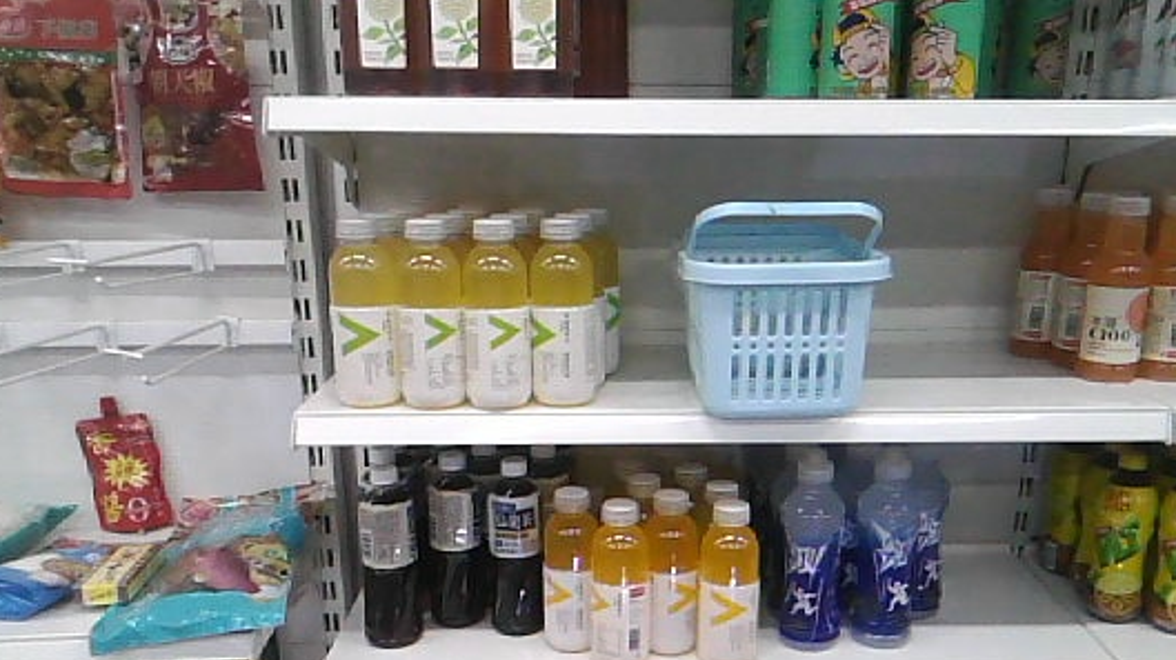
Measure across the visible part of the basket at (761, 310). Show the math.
True size ≈ 17.2 cm
Opposite edges: (688, 310), (870, 310)
Size in the image = 870 - 688 = 182 px
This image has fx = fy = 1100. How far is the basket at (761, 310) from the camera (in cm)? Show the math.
Depth = focal length × true size / size in the image = 1100 × 17.2 / 182 = 104.0 cm
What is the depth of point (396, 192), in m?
1.37
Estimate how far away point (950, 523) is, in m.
1.53
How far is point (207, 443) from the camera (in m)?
1.44
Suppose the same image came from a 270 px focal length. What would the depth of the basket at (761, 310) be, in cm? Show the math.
Depth = focal length × true size / size in the image = 270 × 17.2 / 182 = 25.5 cm
